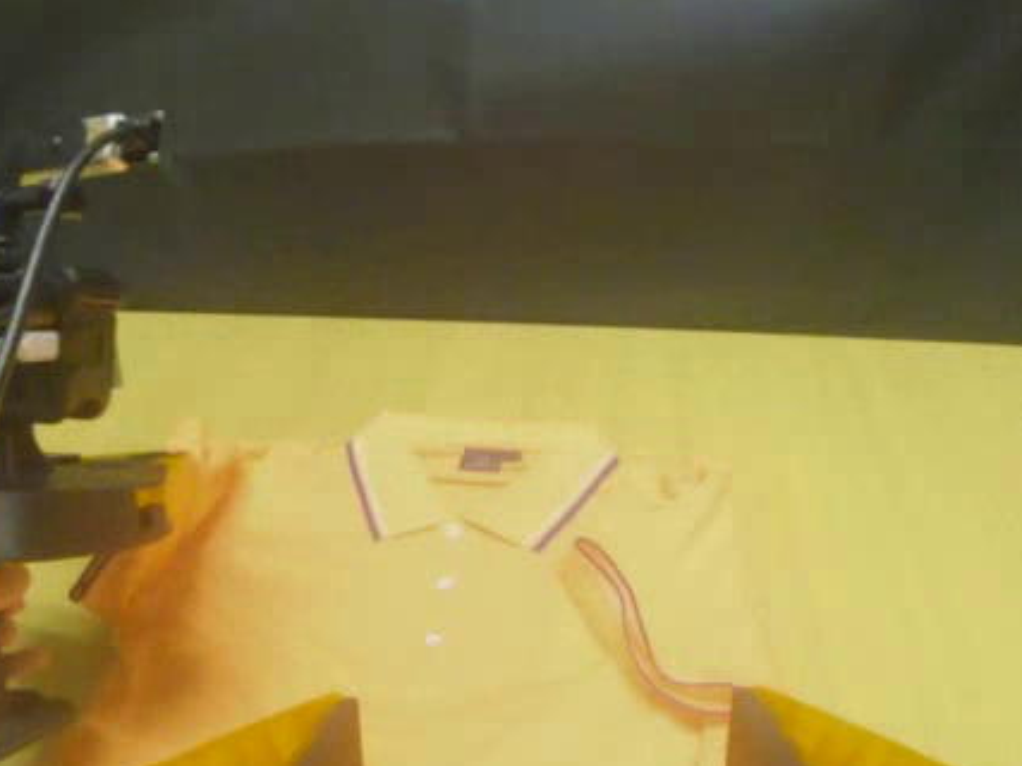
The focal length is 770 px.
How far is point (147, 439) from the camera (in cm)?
53.2
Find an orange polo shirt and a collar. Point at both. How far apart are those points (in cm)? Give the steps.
Orange polo shirt: at (472, 570), depth: about 42.2 cm
Collar: at (503, 475), depth: about 49.5 cm
Difference in the image plane: about 5.4 cm
Depth difference = 49.5 - 42.2 = 7.3 cm
Distance = sqrt(difference in the image plane^2 + depth difference^2) = sqrt(5.4^2 + 7.3^2) = 9.1 cm
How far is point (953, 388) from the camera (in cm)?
58.5
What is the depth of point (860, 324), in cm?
66.1
